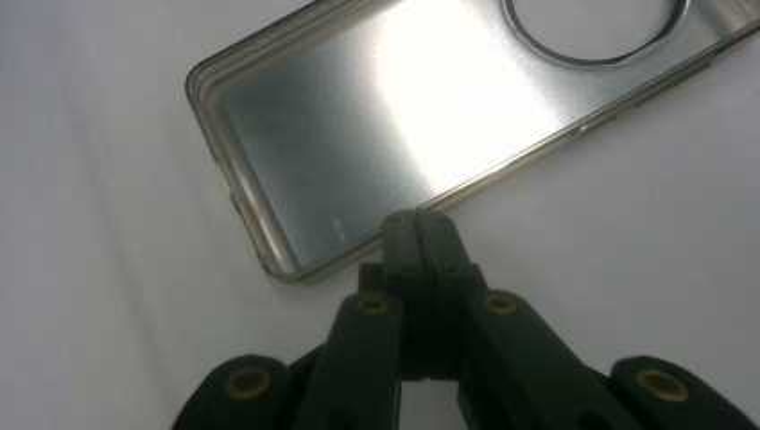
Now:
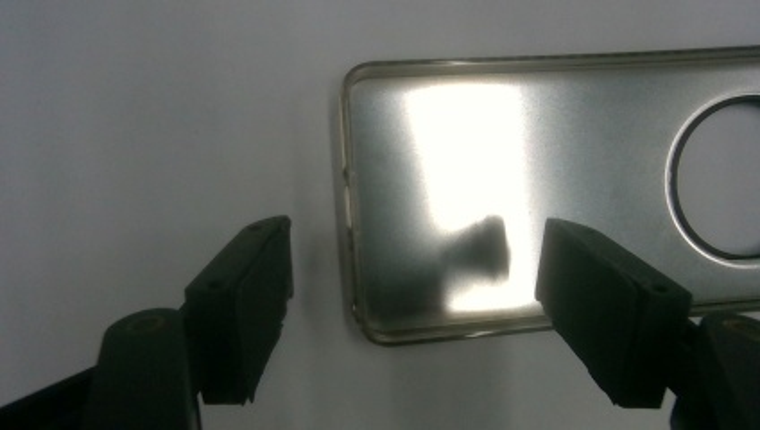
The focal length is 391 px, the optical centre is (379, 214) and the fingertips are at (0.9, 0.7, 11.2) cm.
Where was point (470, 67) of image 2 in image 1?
[288, 27]
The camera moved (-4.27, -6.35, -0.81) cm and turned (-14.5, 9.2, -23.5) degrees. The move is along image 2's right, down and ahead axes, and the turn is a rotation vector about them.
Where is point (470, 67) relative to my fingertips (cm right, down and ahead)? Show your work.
In image 1: (288, 27)
Lens distortion: small
Corrected for the turn = (288, 27) rotated by (14.5, -9.2, 23.5) degrees = (323, -166)
Disparity in y = -166 - 67 = -233 px
Pixels from centre = -166 - 214 = -380 px
Depth = (focal length × move down - pixels from centre × move ahead) / disparity = (391 × (-6.35) - (-380) × (-0.81)) / (-233) = (-2482.85 - 307.8) / (-233) = -2790.65 / (-233) = 12.0 cm
Right of the camera = (x - centre x) × depth / focal length = (470 - 379) × 12.0 / 391 = 2.8 cm
Down from the camera = (y - centre y) × depth / focal length = (67 - 214) × 12.0 / 391 = -4.5 cm
From the fingertips = (right, down, depth) - fingertips = (2.8, -4.5, 12.0) - (0.9, 0.7, 11.2) = (1.9, -5.2, 0.8) cm
Between the fingers? no
